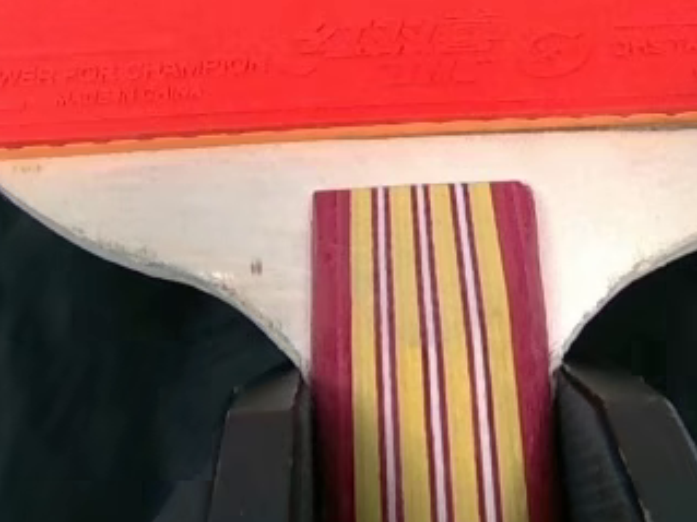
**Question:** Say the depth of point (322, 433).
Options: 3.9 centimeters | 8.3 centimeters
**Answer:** 8.3 centimeters

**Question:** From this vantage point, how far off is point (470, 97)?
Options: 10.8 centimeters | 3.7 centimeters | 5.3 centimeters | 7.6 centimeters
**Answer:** 10.8 centimeters

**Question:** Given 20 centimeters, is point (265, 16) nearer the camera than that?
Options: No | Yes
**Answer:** Yes

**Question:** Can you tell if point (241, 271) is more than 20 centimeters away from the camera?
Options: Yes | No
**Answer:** No

